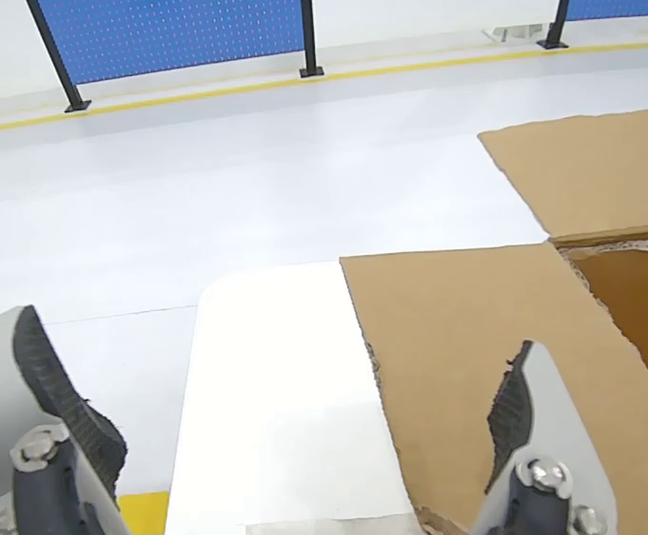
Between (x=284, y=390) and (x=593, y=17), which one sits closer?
(x=284, y=390)

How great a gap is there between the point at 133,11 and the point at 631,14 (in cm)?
282.3

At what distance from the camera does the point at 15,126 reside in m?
2.549

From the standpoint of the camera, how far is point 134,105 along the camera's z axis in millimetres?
2645

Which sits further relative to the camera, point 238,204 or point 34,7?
point 34,7

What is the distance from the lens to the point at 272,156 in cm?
208.2

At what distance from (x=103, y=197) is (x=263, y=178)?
26.94 inches

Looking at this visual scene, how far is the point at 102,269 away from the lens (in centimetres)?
153.2

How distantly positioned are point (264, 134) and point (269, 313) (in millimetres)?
1939

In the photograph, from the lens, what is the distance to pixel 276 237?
5.347 feet

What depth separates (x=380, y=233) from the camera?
5.329ft

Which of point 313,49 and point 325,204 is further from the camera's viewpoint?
point 313,49

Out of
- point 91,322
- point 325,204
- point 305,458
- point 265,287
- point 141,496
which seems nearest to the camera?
point 305,458

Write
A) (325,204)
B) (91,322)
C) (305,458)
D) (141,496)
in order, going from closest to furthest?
(305,458) → (141,496) → (91,322) → (325,204)

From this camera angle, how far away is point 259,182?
1926 millimetres

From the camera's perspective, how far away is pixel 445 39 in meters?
2.852

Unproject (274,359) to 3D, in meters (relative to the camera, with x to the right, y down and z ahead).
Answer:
(-0.045, 0.085, 0.416)

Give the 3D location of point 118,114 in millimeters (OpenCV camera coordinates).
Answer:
(-1149, -857, 2559)

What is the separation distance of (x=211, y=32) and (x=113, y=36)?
0.542 m

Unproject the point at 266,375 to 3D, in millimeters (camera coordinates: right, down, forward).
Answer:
(-51, 97, 403)

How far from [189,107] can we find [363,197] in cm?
133.1

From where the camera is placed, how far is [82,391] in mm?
1147

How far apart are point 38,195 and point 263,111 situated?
1.173m
